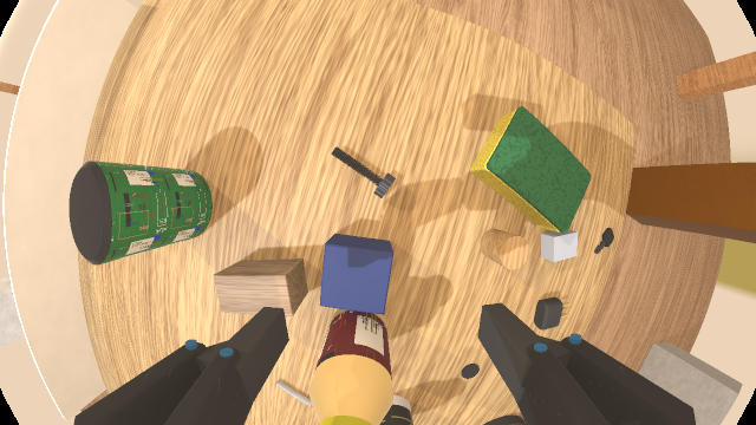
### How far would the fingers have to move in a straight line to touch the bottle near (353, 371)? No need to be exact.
0.04 m.

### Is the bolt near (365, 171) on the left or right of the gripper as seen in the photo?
Left.

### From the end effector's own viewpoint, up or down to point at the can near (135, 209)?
Up.

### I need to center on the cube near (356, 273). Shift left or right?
Left.

